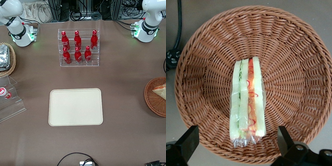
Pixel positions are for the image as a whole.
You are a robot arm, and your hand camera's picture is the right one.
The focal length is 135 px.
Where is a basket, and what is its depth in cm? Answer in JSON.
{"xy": [300, 69], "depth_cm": 28.1}
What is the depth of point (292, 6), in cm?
28.4
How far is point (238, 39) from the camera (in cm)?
27.3
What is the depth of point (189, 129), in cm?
13.4
